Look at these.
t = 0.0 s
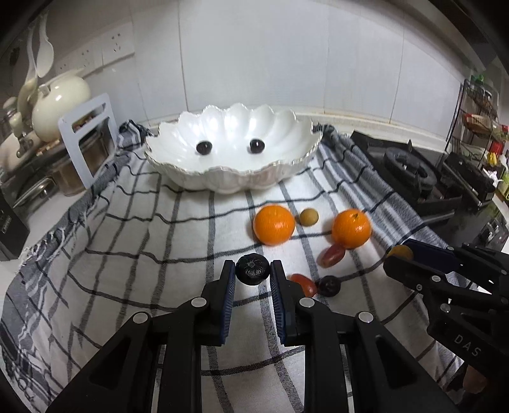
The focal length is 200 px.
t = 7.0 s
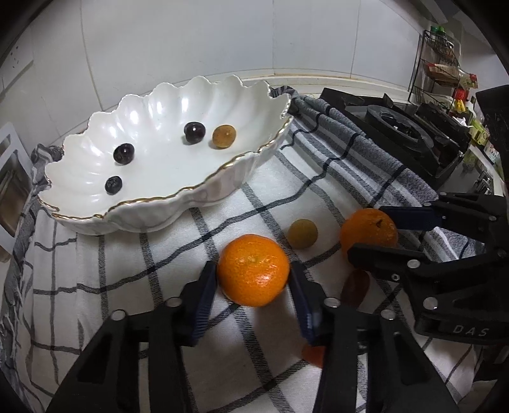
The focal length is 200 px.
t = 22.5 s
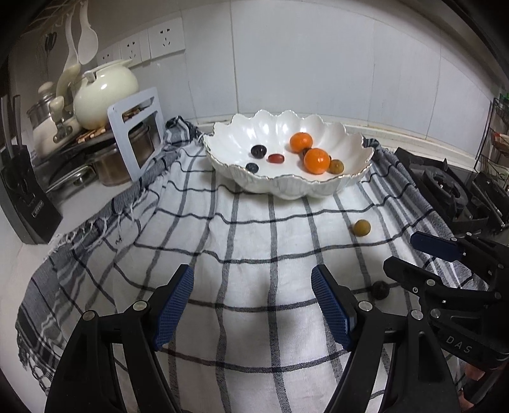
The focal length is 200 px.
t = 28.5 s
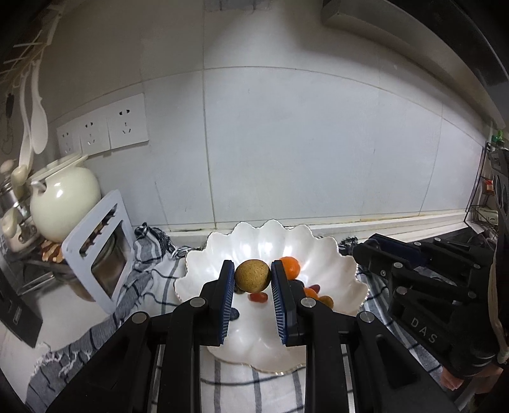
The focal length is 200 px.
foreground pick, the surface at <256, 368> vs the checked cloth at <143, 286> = the surface at <256, 368>
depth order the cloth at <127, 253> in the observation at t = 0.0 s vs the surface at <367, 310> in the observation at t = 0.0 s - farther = the cloth at <127, 253> in the observation at t = 0.0 s
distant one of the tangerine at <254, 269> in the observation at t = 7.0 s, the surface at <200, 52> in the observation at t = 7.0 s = the surface at <200, 52> in the observation at t = 7.0 s
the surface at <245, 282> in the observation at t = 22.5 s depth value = 0.20 metres
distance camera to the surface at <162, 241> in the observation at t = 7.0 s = 0.15 metres
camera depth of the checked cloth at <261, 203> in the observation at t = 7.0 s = 0.17 metres
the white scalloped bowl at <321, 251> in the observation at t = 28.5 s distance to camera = 0.35 metres
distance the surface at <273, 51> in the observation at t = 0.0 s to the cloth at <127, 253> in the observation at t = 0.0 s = 0.47 metres
